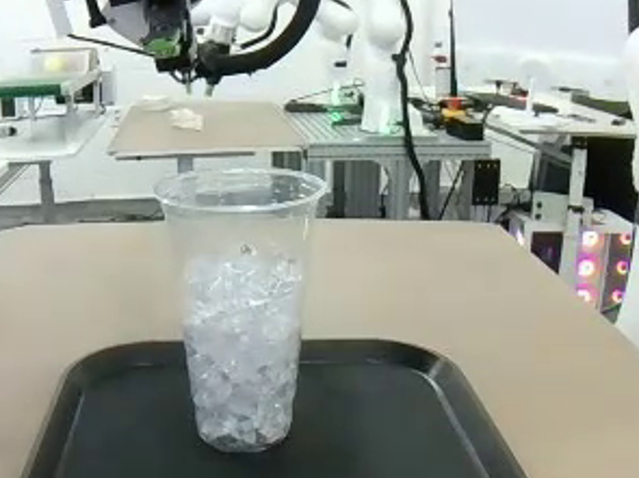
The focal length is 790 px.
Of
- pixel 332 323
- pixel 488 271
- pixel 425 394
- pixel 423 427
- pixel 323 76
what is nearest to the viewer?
pixel 423 427

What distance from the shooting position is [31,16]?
3358 mm

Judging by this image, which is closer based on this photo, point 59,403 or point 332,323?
point 59,403

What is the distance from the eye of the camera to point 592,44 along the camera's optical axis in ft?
7.420

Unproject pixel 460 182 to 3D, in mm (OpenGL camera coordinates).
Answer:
(464, 189, -2556)

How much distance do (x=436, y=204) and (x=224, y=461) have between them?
2.301m

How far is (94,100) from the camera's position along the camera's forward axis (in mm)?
2838

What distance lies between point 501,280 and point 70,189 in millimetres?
3503

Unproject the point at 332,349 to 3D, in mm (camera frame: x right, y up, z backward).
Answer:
(10, -78, -553)

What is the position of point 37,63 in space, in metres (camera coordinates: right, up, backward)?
(-0.986, 0.651, -2.652)

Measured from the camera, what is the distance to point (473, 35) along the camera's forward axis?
250.9 centimetres

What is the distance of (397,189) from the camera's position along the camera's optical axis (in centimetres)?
235.6

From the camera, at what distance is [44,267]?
0.727 m

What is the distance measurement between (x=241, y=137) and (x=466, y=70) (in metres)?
0.818

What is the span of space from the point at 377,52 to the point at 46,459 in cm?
209.4

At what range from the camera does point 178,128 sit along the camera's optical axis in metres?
2.435

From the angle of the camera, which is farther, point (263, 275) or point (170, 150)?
point (170, 150)

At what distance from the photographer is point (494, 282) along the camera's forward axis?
73.3 cm

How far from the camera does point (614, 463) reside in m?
0.438

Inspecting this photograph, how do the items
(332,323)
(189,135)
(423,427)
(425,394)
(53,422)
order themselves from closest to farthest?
1. (53,422)
2. (423,427)
3. (425,394)
4. (332,323)
5. (189,135)

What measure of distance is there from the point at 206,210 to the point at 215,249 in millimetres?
21

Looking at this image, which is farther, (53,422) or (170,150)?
(170,150)

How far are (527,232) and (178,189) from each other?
2.277 m
